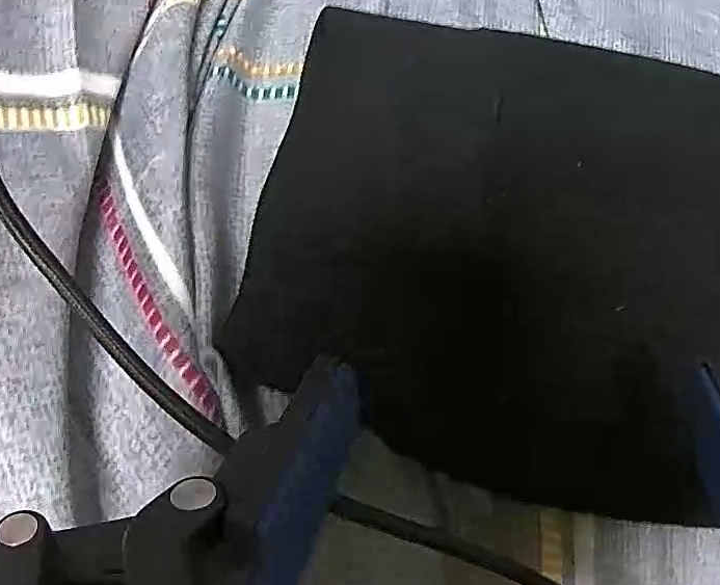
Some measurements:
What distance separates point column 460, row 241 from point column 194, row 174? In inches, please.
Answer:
3.0in
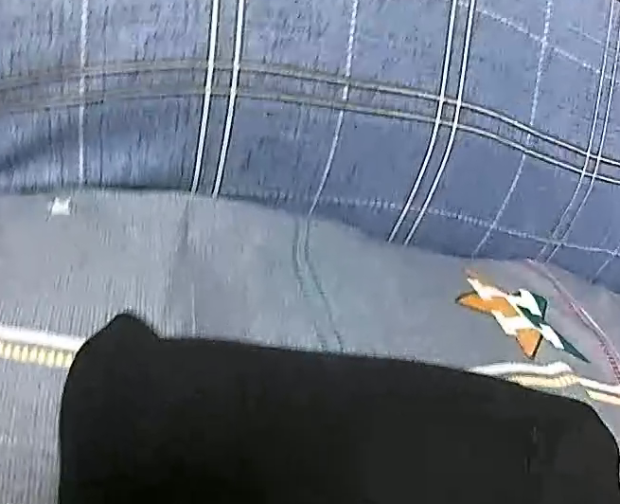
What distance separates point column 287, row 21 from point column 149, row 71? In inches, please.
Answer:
3.4in
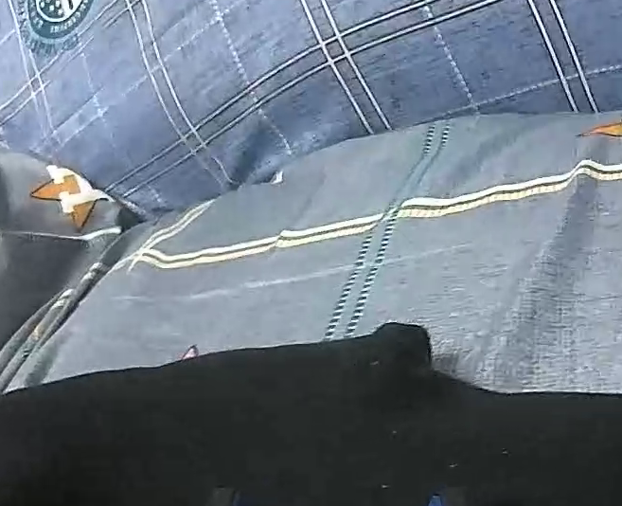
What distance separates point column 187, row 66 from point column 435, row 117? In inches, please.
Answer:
8.4in
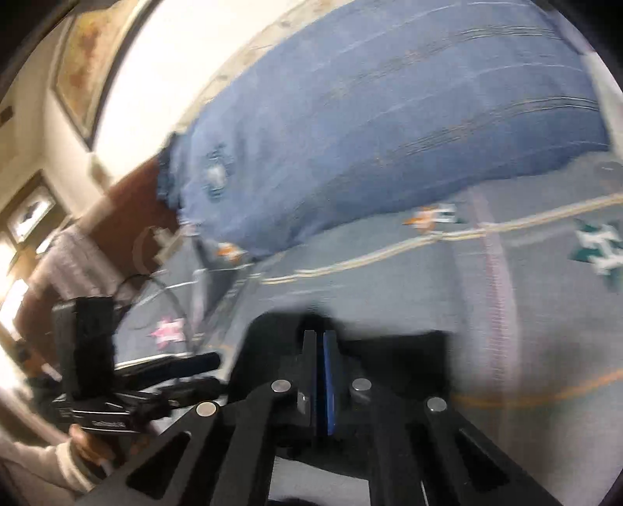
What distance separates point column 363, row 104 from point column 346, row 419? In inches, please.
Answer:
18.3in
